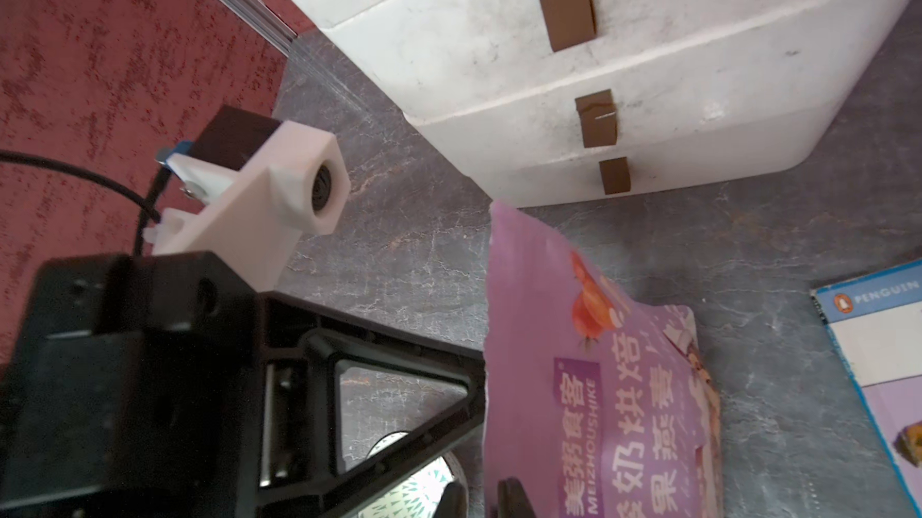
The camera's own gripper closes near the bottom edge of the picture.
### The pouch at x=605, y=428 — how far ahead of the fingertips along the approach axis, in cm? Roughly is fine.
3

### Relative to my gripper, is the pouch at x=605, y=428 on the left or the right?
right

